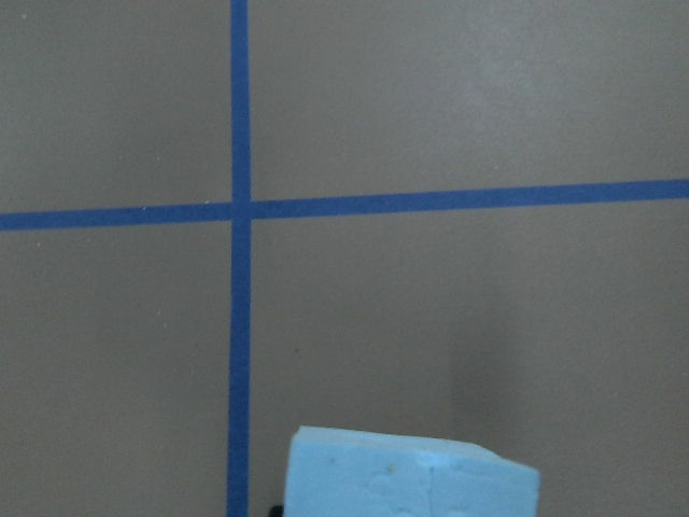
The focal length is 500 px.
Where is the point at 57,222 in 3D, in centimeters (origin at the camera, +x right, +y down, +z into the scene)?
(-15.2, -1.8, 26.2)

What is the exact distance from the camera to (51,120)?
27.6 centimetres

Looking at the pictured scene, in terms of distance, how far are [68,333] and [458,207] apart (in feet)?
0.673

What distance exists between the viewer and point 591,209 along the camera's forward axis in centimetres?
24.3

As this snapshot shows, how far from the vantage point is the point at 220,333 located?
0.797 ft

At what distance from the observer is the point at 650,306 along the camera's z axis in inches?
9.08

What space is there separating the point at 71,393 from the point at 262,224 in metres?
0.124

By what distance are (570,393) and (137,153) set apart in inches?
9.76

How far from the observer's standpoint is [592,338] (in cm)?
23.0

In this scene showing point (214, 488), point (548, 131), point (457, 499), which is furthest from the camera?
point (548, 131)

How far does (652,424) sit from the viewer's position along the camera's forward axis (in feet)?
0.722

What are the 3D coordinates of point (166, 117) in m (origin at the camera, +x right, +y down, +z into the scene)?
(-0.097, -0.076, 0.270)

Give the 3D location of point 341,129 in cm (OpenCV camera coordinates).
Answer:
(-0.2, -6.7, 26.1)

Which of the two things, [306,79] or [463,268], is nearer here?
[463,268]

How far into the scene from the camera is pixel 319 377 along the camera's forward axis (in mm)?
235

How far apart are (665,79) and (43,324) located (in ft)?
1.118

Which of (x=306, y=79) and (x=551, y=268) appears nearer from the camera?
(x=551, y=268)

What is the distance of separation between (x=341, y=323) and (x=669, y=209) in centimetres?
16.8

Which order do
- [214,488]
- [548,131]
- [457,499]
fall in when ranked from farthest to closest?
[548,131] > [214,488] > [457,499]

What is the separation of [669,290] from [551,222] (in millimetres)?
61

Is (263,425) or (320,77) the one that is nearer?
(263,425)

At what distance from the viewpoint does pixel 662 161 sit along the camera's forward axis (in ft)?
0.802

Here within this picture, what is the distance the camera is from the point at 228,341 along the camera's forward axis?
242mm
